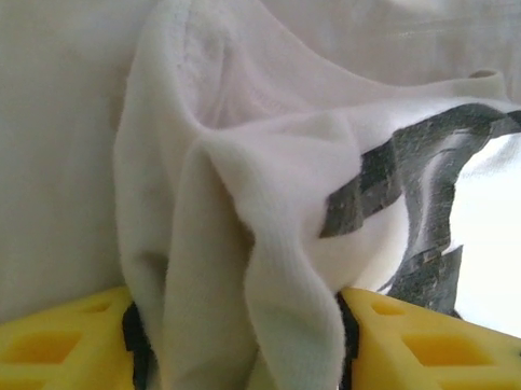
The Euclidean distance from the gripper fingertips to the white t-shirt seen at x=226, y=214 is 3 centimetres.
